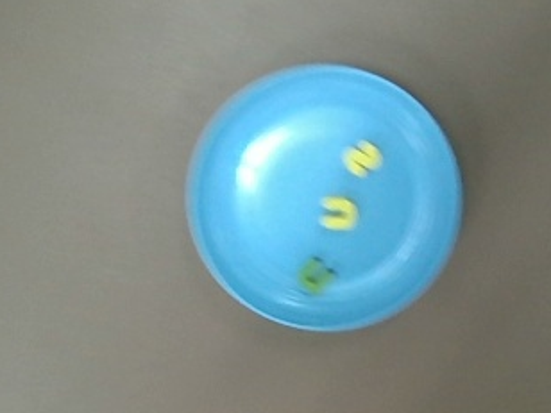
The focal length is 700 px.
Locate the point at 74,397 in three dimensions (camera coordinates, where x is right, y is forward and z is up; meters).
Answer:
(-0.168, 0.575, -0.161)

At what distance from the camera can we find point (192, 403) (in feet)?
1.871

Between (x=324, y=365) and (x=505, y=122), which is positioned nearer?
(x=505, y=122)

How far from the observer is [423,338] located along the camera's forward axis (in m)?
0.549

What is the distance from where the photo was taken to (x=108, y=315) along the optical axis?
55.8 centimetres

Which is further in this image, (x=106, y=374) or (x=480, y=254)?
(x=106, y=374)

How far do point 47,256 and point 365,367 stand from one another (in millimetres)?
269

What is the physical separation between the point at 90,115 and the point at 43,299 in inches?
6.05

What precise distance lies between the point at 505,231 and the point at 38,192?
36.0 centimetres

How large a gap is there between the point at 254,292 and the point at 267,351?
59 mm

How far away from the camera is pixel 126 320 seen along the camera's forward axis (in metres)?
0.559

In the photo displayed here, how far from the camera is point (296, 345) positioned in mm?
555

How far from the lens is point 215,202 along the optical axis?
522 mm

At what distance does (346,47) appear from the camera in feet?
1.664

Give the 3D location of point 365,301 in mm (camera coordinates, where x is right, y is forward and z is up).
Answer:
(70, 532, -74)

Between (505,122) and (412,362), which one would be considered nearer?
(505,122)

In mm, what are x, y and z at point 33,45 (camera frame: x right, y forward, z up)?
(-175, 519, 116)

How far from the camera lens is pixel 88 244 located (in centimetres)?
54.7

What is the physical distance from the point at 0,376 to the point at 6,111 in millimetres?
218

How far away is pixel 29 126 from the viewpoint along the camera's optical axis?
0.531 metres

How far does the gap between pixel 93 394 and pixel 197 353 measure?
97mm
